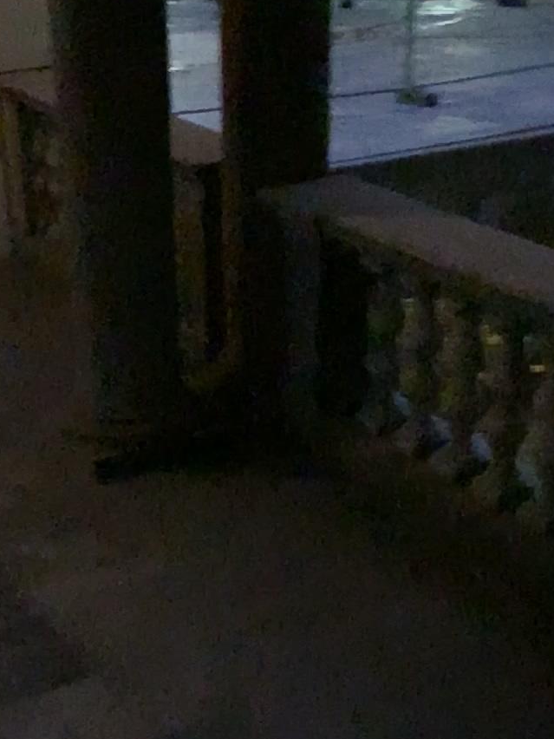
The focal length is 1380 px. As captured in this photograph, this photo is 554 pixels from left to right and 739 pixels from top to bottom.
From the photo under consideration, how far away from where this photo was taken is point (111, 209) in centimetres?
493

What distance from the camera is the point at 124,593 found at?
4.38 meters

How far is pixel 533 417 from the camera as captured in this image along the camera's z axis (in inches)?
168

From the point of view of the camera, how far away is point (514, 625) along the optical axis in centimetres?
416

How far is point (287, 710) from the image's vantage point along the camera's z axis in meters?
3.80

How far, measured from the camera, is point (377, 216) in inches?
188

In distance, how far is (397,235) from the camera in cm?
464
